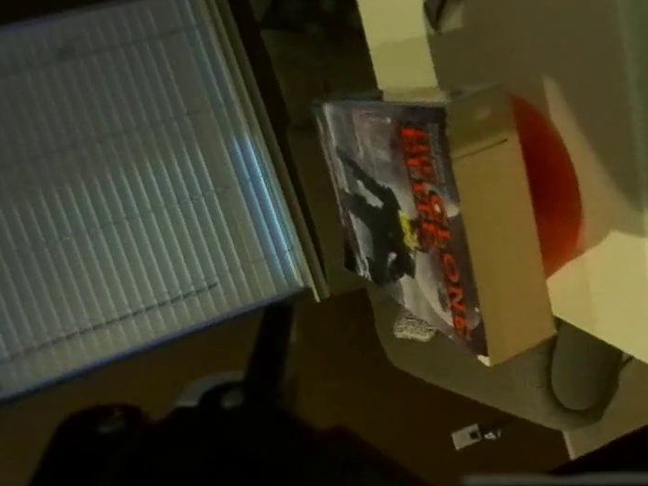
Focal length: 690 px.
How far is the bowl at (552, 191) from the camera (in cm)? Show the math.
Physical size ≈ 7.4 cm
Edges: (538, 111), (568, 261)
Apparent size = sqrt((568 - 538)^2 + (261 - 111)^2) = 153 px
Depth = focal length * physical size / apparent size = 690 * 7.4 / 153 = 33.4 cm
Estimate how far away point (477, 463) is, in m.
2.692
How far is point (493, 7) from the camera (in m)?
0.336
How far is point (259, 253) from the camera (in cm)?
254.2
